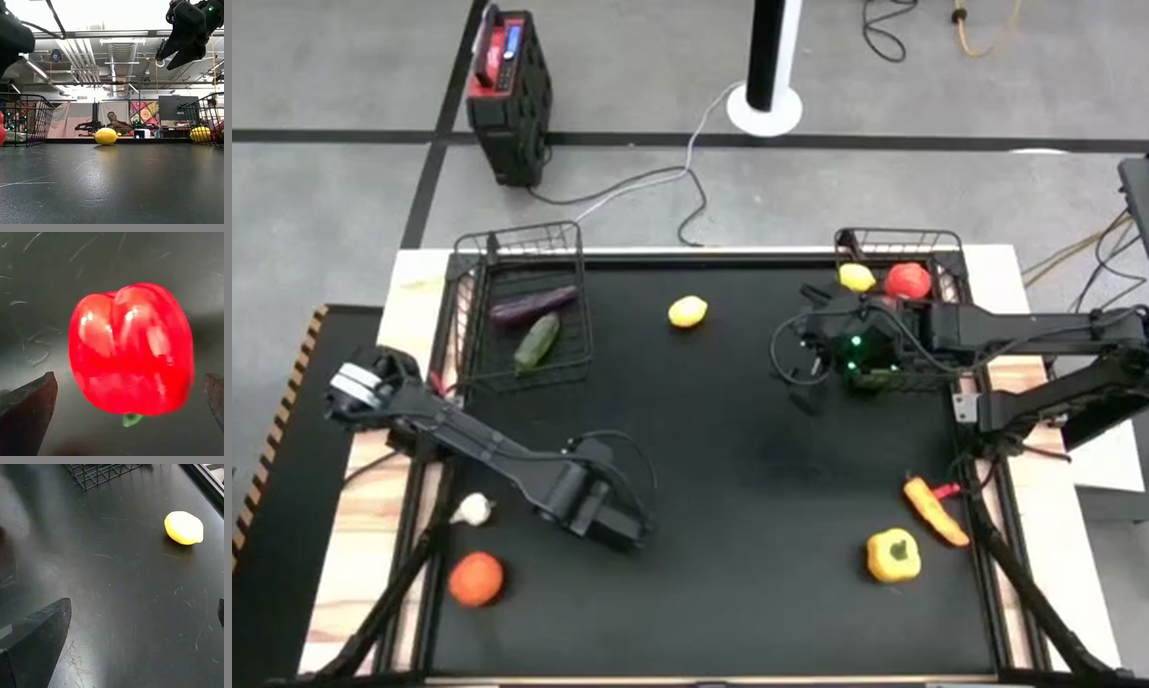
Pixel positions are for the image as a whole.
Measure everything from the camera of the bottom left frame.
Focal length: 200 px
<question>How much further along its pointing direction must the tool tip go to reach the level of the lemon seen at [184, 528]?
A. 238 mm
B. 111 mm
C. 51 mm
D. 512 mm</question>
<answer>A</answer>
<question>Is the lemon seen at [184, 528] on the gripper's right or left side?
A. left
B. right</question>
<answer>B</answer>
